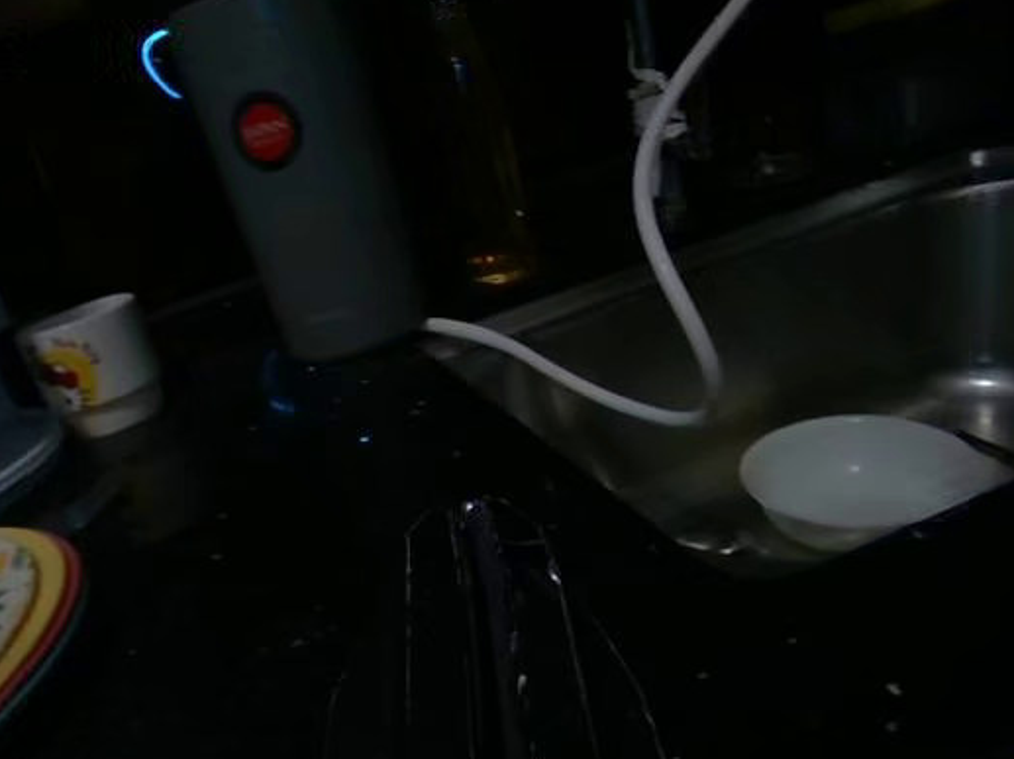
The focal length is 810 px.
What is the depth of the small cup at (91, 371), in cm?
53.8
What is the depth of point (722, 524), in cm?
63.4
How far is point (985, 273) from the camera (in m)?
0.640
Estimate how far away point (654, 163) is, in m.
0.493
